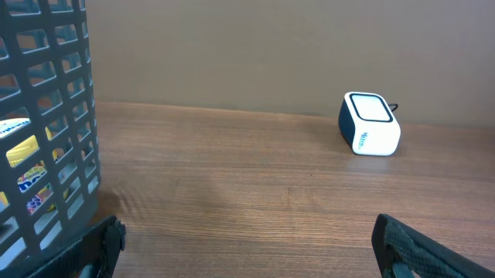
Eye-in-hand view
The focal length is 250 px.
Centering the claw on the basket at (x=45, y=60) means moving it 139 mm to the left and 46 mm up.
In the gripper's forward direction, the gap from the tips to the basket measures 106 mm.
